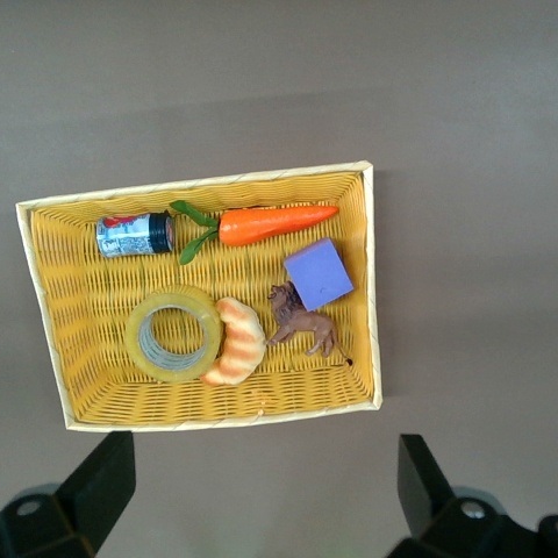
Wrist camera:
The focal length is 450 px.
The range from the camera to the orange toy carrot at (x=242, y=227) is 52.2cm.
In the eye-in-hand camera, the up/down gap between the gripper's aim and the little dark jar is 7.1cm up.
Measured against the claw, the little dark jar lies left.
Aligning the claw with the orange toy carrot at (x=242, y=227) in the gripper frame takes 5.3cm left and 8.0cm up.
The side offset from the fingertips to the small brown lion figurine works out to 0.6cm right.
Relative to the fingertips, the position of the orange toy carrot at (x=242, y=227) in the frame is higher.
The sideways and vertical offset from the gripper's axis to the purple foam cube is 3.2cm right and 3.1cm up.
